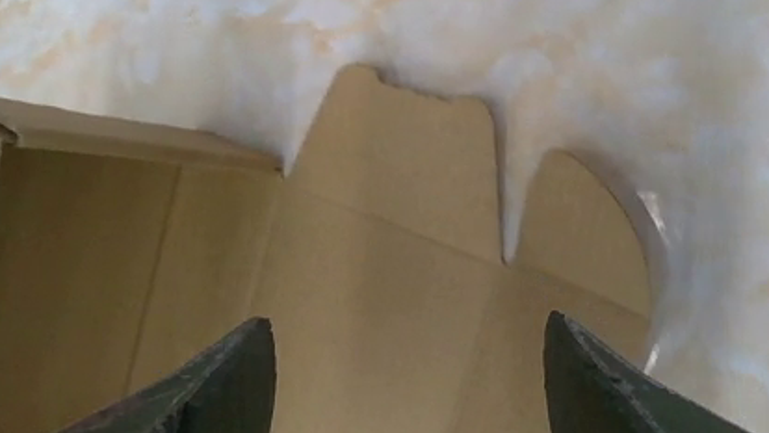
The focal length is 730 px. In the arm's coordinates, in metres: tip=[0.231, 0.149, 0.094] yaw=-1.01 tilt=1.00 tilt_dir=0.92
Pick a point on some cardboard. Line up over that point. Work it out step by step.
Cardboard: at (91, 248)
Spot straight below the gripper: (540, 306)
Gap right in the image ≈ -0.154 m
Gap up in the image ≈ 0.016 m
Image right, in the arm's axes = (cos(yaw), sin(yaw)) = (cos(-1.01), sin(-1.01)) = (0.532, -0.847)
Image up, in the arm's axes = (-sin(yaw), cos(yaw)) = (0.847, 0.532)
Move = gap right × image right + gap up × image up = -0.154 × (0.532, -0.847) + 0.016 × (0.847, 0.532) = (-0.068, 0.139) m
New position = tip + move = (0.231, 0.149) + (-0.068, 0.139) = (0.163, 0.288) m
Distance to move = √((-0.068)² + 0.139²) = 0.155 m
Lined up before the move (within 0.02 m)? 0.155 ≥ 0.02, so no
